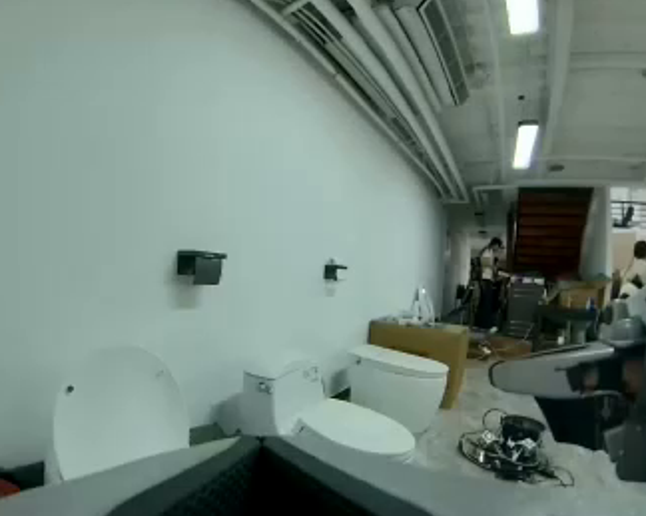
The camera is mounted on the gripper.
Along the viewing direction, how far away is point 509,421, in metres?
1.68 m

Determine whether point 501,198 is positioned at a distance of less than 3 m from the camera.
Nope

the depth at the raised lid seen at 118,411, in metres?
0.59 m

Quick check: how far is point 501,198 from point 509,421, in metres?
5.23 m

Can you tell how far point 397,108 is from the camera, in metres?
2.71 m

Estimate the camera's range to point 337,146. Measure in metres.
2.28 m

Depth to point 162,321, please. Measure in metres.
1.05 m

